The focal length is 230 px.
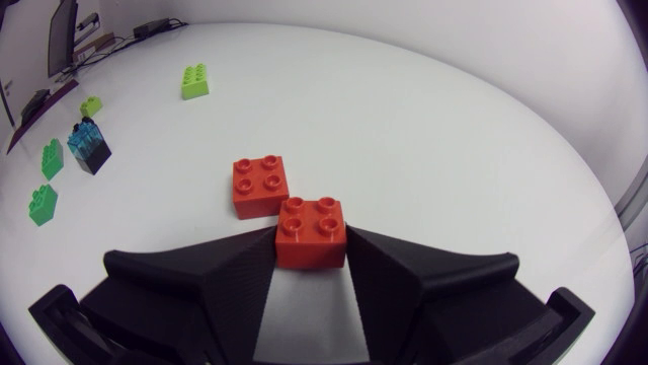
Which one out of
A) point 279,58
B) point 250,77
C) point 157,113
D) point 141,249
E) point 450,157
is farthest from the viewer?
point 279,58

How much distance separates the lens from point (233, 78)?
0.278m

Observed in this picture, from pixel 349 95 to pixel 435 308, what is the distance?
245 millimetres

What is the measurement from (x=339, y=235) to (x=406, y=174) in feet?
0.309

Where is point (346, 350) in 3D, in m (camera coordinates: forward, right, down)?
(0.085, 0.015, 0.086)

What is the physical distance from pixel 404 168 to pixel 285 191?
9.9 cm

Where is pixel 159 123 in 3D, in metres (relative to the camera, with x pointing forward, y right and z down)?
(0.203, -0.167, -0.051)

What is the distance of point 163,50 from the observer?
437mm

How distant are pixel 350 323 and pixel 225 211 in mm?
99

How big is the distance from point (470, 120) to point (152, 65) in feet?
1.867

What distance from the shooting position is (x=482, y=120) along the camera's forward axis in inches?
9.84

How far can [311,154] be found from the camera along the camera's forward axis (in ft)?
0.587

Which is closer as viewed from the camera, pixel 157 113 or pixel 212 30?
pixel 157 113

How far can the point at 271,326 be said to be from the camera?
9.2 centimetres

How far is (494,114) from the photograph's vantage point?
273 mm

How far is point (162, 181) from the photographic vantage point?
150mm

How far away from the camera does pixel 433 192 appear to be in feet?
0.518

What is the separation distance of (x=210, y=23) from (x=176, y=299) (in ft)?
3.035

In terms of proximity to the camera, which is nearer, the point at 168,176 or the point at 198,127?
the point at 168,176

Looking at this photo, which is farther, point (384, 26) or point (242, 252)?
point (384, 26)

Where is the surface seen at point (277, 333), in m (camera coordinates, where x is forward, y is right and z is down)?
(0.090, -0.018, 0.078)

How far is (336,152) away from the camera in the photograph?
0.597ft

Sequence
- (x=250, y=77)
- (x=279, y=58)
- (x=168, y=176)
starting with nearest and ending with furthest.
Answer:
1. (x=168, y=176)
2. (x=250, y=77)
3. (x=279, y=58)
